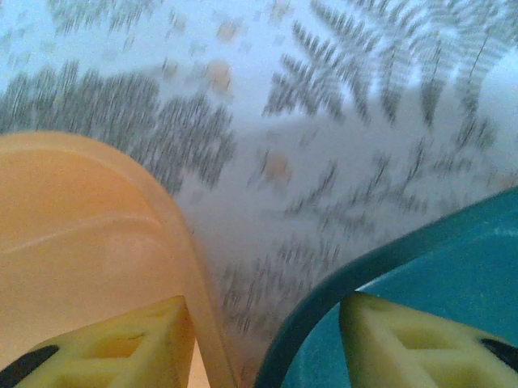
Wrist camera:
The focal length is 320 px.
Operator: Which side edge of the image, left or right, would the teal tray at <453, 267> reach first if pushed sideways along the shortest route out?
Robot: Right.
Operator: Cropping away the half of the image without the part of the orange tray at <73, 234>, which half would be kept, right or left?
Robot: Left.
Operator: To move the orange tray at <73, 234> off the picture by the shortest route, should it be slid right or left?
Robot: Left.
